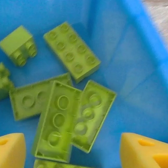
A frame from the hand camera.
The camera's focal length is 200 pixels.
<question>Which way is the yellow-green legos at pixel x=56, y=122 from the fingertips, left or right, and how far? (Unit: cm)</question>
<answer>left by 1.4cm</answer>
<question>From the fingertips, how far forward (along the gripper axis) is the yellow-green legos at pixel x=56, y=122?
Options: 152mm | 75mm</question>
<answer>75mm</answer>
